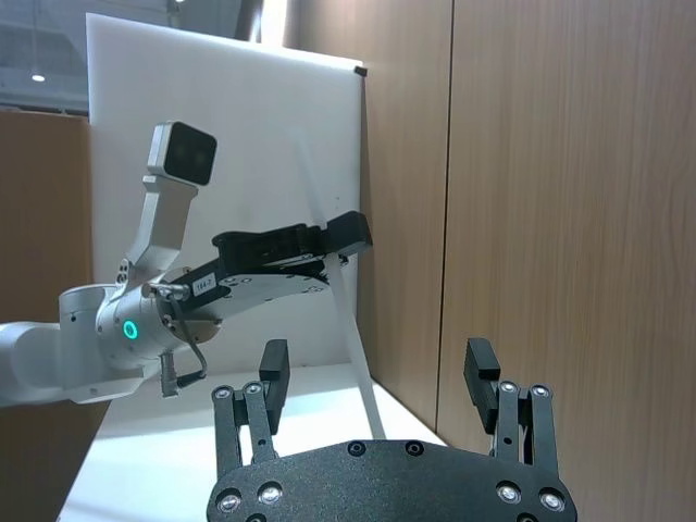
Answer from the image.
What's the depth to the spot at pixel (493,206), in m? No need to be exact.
The camera is 0.54 m from the spot at pixel (493,206).
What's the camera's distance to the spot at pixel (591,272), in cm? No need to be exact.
Roughly 41 cm.
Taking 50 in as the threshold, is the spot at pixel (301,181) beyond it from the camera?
no
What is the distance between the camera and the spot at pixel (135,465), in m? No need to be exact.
Its depth is about 0.58 m.
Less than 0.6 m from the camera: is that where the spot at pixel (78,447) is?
no
